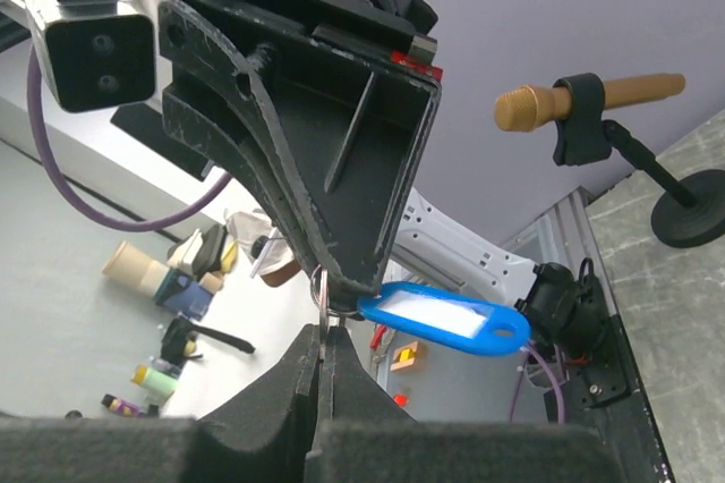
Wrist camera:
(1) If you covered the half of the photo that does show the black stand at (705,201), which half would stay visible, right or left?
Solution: Left
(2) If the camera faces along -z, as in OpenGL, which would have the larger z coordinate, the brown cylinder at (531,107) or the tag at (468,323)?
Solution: The tag
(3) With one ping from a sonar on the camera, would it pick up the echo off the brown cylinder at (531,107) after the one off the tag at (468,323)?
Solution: Yes
